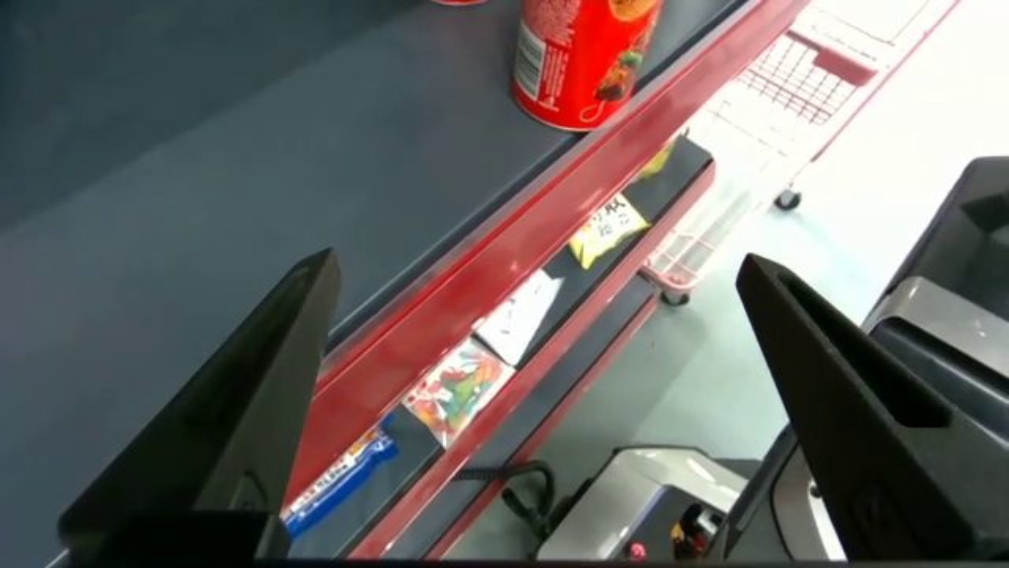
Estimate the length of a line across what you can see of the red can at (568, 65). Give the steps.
True span ~ 6.1 cm
Edge pixels: (516, 65), (639, 65)
Span in the image = 639 - 516 = 123 px
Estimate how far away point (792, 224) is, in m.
1.497
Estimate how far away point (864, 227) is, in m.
1.533
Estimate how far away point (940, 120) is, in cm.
182.4
